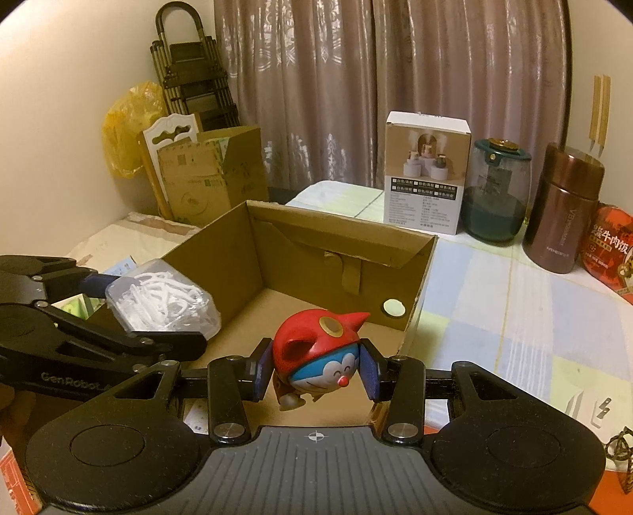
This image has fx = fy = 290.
### From the camera, how far is pixel <446, 340>? [cm]
30.9

### Verify: pixel <544, 371> has smaller depth from the camera than pixel <250, 118>. Answer yes or no.
Yes.

### Could you estimate how much farther pixel <341, 117> is from the camera than pixel <234, 305>? [cm]
102.8

### How far from pixel <162, 150> is pixel <250, 118>? [cm]
76.2

